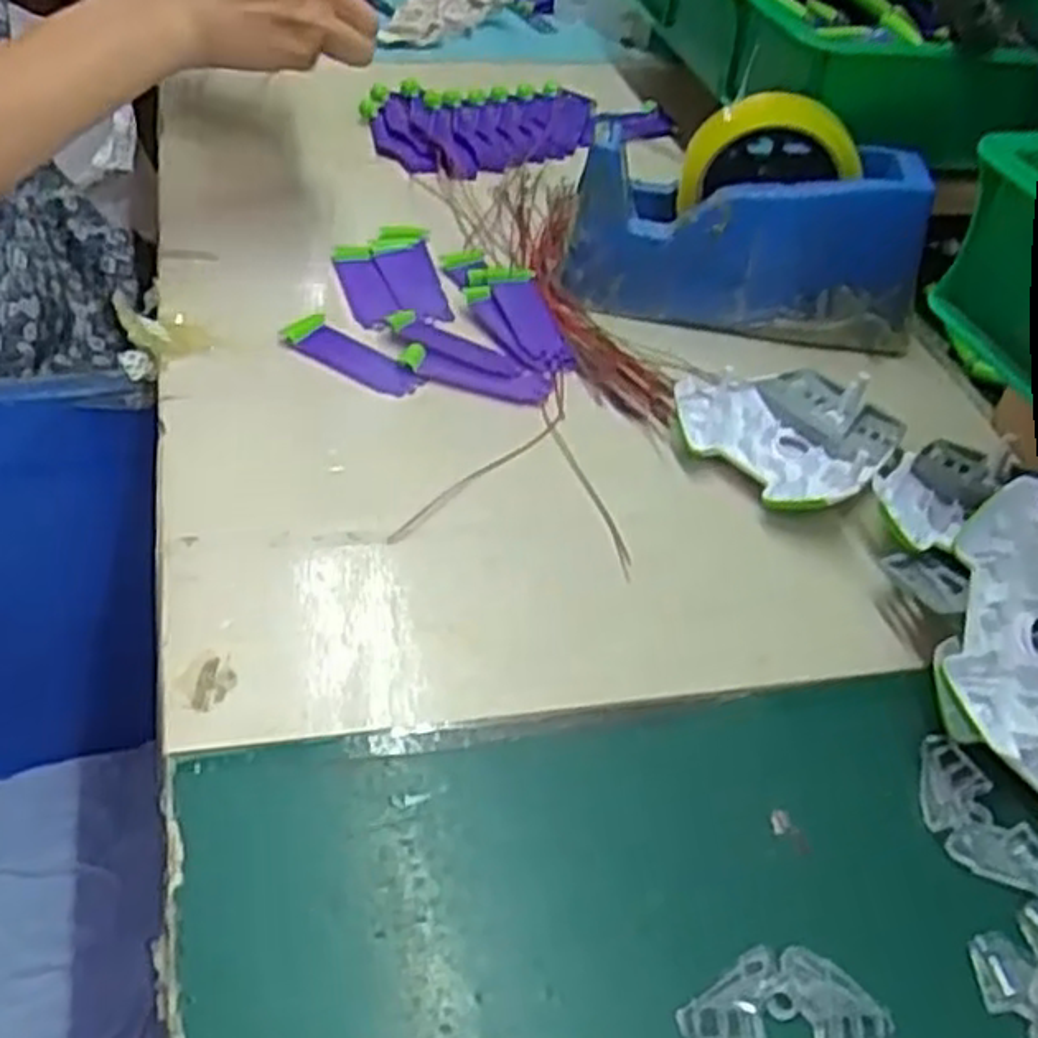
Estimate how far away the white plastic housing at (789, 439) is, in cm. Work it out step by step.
Opposite edges: (682, 439), (905, 431)
Physical size ~ 11.3 cm
Apparent size = sqrt((905 - 682)**2 + (439 - 431)**2) = 223 px
Focal length ~ 1090 px
Distance = focal length * physical size / apparent size = 1090 * 11.3 / 223 = 55.2 cm
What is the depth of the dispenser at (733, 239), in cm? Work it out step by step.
Opposite edges: (576, 215), (921, 255)
Physical size ~ 19.7 cm
Apparent size = sqrt((921 - 576)**2 + (255 - 215)**2) = 347 px
Distance = focal length * physical size / apparent size = 1090 * 19.7 / 347 = 61.9 cm
